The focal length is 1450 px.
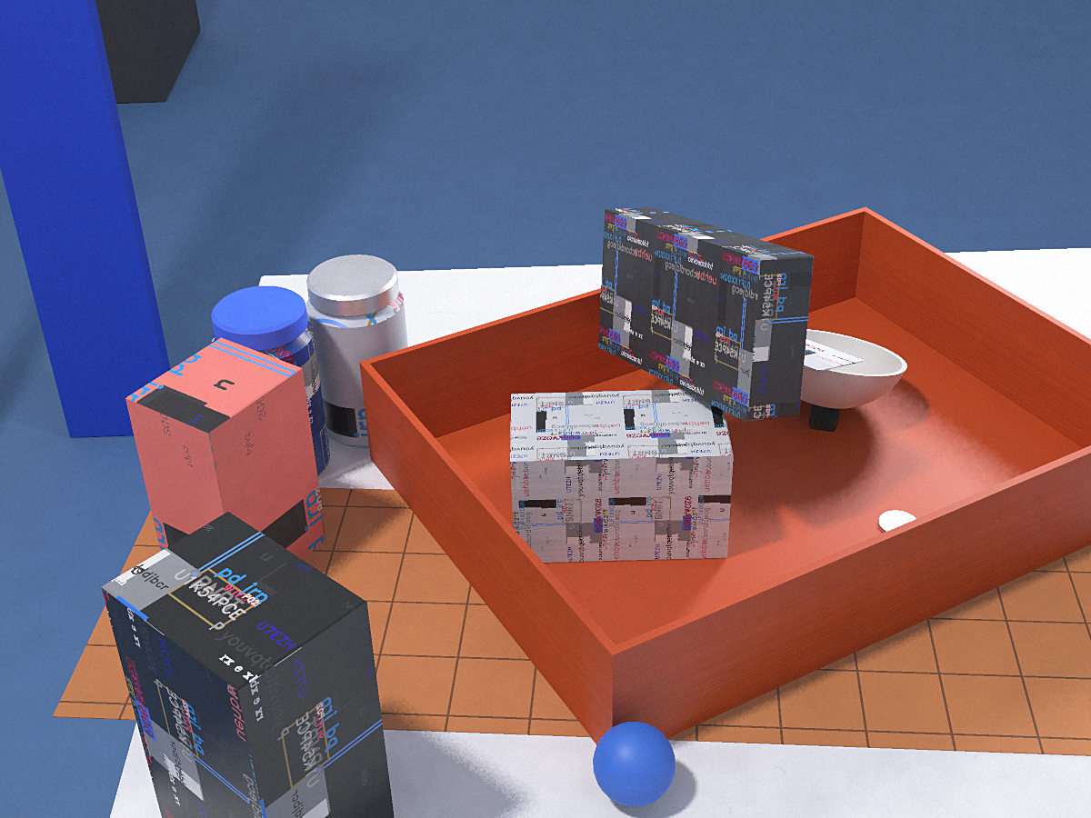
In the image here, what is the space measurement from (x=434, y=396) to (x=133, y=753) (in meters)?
0.303

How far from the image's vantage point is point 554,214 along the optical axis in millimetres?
2860

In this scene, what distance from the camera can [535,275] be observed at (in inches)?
44.75

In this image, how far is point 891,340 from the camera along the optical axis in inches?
40.93

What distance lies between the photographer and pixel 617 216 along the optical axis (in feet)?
2.973

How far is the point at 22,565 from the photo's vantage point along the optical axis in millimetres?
2017

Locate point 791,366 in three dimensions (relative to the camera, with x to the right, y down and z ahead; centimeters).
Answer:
(13.5, -2.3, 79.7)

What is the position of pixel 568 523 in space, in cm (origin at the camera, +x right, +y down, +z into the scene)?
(1.3, 6.5, 83.0)

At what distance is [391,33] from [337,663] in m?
3.318

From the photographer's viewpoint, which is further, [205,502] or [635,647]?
[205,502]

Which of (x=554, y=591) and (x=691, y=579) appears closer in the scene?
(x=554, y=591)

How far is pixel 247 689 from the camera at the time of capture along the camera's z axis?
22.38 inches

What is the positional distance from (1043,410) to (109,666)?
60.2 centimetres

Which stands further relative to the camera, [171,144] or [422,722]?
[171,144]

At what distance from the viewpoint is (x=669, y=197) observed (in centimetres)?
291.0

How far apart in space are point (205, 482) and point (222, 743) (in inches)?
8.28

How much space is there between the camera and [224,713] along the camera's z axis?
58.4 cm

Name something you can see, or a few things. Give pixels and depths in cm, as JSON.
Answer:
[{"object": "box", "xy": [229, 447], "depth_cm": 77.2}]
